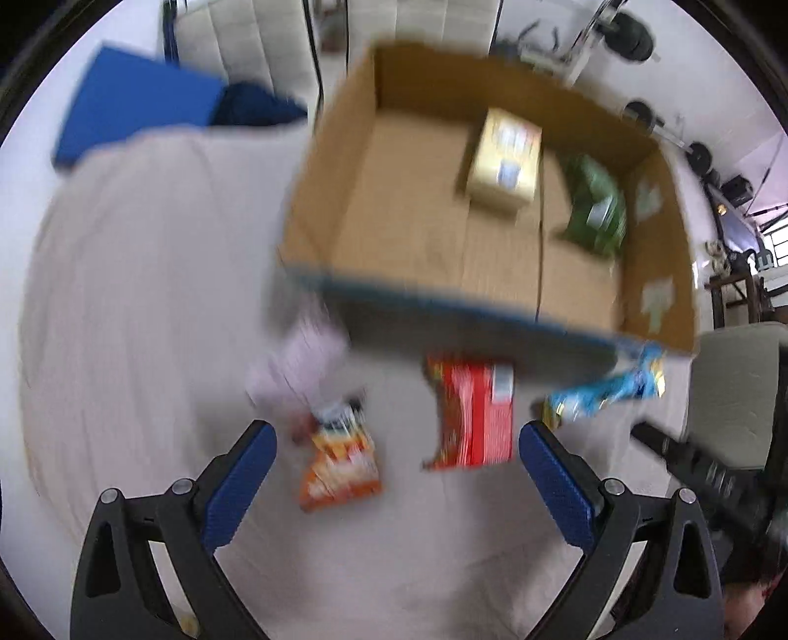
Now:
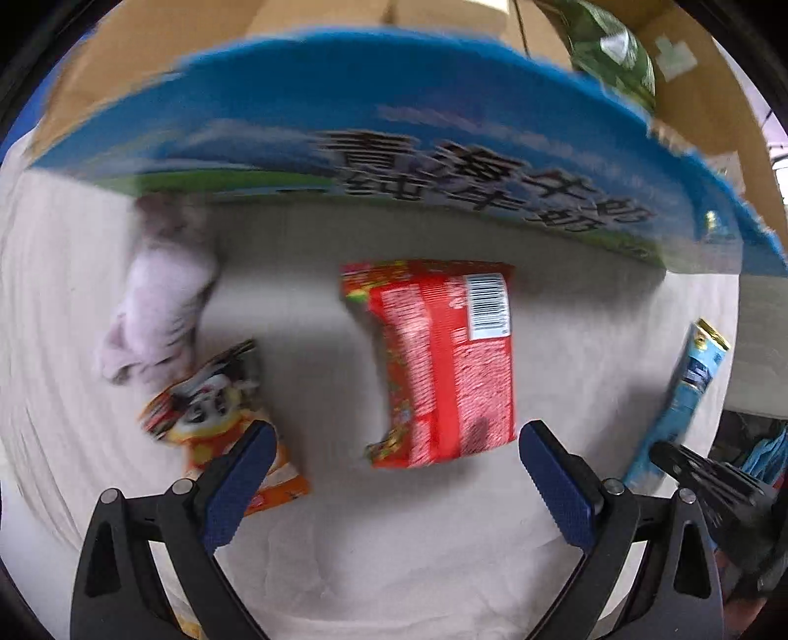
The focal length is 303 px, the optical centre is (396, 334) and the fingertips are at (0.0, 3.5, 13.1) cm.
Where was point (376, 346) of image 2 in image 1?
[439, 400]
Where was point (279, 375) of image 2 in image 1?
[378, 413]
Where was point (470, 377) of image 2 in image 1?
[491, 419]
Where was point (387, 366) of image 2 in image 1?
[444, 411]
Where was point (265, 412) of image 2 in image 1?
[369, 434]
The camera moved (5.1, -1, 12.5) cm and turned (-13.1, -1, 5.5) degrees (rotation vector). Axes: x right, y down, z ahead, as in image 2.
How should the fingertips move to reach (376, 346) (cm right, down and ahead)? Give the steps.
Match in image 1: (439, 400)
Lens distortion: small
With the camera's turn undone = (439, 400) rotated by (13.1, 1, -5.5) degrees = (446, 325)
Disparity in x = 446 − 376 = 70 px
Pixels from centre = 446 − 396 = 50 px
Depth = (focal length × move right − pixels from centre × move ahead) / disparity = (303 × 5.1 − 50 × 12.5) / 70 = (1545.3 − 625) / 70 = 920.3 / 70 = 13.1 cm
Right of the camera = (x − centre x) × depth / focal length = (376 − 396) × 13.1 / 303 = -0.9 cm
Down from the camera = (y − centre y) × depth / focal length = (346 − 334) × 13.1 / 303 = 0.5 cm
From the fingertips = (right, down, depth) − fingertips = (-0.9, 0.5, 13.1) − (0.0, 3.5, 13.1) = (-0.9, -3.0, 0.0) cm
Between the fingers? no
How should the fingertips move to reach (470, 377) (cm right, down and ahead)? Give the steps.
Match in image 1: (491, 419)
Lens distortion: too large to triangulate
Depth by eye ≈ 12.7 cm
Right of the camera = (x − centre x) × depth / focal length = (470 − 396) × 12.7 / 303 = 3.1 cm
Down from the camera = (y − centre y) × depth / focal length = (377 − 334) × 12.7 / 303 = 1.8 cm
From the fingertips = (right, down, depth) − fingertips = (3.1, 1.8, 12.7) − (0.0, 3.5, 13.1) = (3.1, -1.7, -0.4) cm
Between the fingers? maybe
